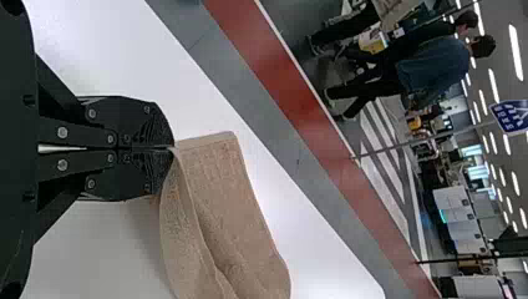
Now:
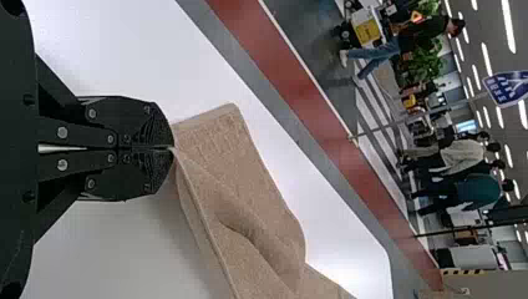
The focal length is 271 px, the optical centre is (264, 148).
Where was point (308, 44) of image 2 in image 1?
[315, 64]
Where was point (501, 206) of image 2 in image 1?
[507, 236]
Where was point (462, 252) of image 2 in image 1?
[466, 282]
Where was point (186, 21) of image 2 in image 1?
[173, 43]
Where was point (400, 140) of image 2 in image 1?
[404, 162]
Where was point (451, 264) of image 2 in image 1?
[454, 294]
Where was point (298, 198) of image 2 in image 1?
[286, 234]
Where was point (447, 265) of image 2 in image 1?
[450, 295]
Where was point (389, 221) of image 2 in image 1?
[388, 244]
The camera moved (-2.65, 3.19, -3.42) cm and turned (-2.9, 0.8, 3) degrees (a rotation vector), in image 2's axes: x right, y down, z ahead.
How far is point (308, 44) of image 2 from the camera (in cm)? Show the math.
Same point in image 1: (315, 64)
Lens distortion: small
With the camera's turn undone = (315, 64) rotated by (2.9, -0.8, -3) degrees = (307, 46)
Disparity in y = 46 - 44 = 2 px, too small to triangulate
Depth ~ 353.7 cm
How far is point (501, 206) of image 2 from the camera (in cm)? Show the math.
Same point in image 1: (507, 236)
Lens distortion: small
With the camera's turn undone = (507, 236) rotated by (2.9, -0.8, -3) degrees = (501, 208)
Disparity in y = 208 - 206 = 2 px, too small to triangulate
Depth ~ 431.9 cm
